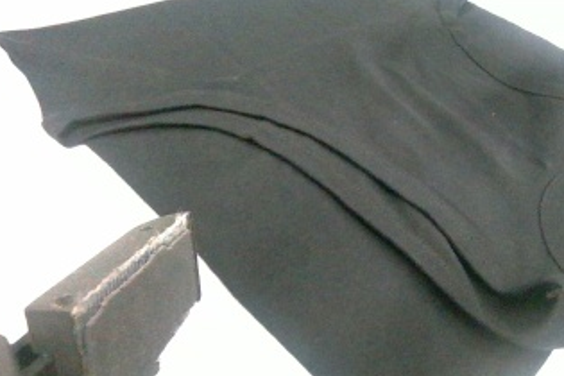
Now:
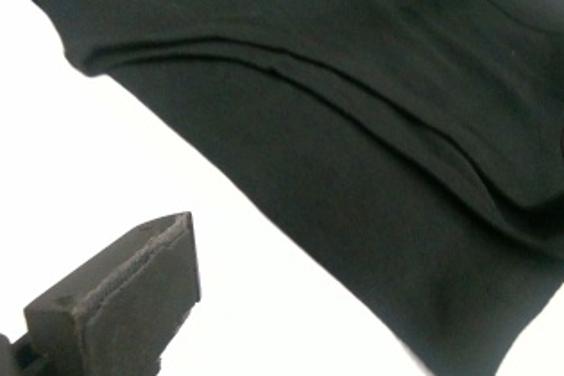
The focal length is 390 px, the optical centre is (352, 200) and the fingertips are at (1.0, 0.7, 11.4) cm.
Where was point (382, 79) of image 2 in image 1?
[361, 147]
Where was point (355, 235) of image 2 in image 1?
[328, 323]
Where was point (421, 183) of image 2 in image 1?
[397, 263]
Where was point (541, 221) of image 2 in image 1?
[517, 305]
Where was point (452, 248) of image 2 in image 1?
[425, 336]
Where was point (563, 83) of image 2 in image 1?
[541, 147]
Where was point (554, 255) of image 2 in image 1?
[529, 346]
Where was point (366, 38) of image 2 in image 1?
[347, 103]
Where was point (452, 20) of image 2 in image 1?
[433, 81]
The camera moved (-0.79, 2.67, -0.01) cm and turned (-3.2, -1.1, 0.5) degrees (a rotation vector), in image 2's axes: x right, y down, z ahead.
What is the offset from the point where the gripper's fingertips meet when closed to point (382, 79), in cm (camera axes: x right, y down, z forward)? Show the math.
In image 1: (361, 147)
Lens distortion: small
Without the rotation = (361, 147) rotated by (3.2, 1.1, -0.5) degrees = (368, 124)
Shift in y = 124 - 79 = 45 px
Pixels from centre = 124 - 200 = -76 px
Depth = (focal length * move down - pixels from centre * move ahead) / shift = (390 * 2.67 - (-76) * (-0.01)) / 45 = (1041.3 - 0.76) / 45 = 1040.54 / 45 = 23.1 cm
Right of the camera = (x - centre x) * depth / focal length = (382 - 352) * 23.1 / 390 = 1.8 cm
Down from the camera = (y - centre y) * depth / focal length = (79 - 200) * 23.1 / 390 = -7.2 cm
From the fingertips = (right, down, depth) - fingertips = (1.8, -7.2, 23.1) - (1.0, 0.7, 11.4) = (0.8, -7.9, 11.7) cm
Would the fingertips close on that exact spot? no
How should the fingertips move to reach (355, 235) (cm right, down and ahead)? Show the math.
In image 1: (328, 323)
Lens distortion: small
Without the rotation = (328, 323) rotated by (3.2, 1.1, -0.5) degrees = (337, 300)
Shift in y = 300 - 235 = 65 px
Pixels from centre = 300 - 200 = 100 px
Depth = (focal length * move down - pixels from centre * move ahead) / shift = (390 * 2.67 - 100 * (-0.01)) / 65 = (1041.3 - (-1)) / 65 = 1042.3 / 65 = 16.0 cm
Right of the camera = (x - centre x) * depth / focal length = (355 - 352) * 16.0 / 390 = 0.1 cm
Down from the camera = (y - centre y) * depth / focal length = (235 - 200) * 16.0 / 390 = 1.4 cm
From the fingertips = (right, down, depth) - fingertips = (0.1, 1.4, 16.0) - (1.0, 0.7, 11.4) = (-0.9, 0.7, 4.6) cm
Would the fingertips close on that exact spot? no
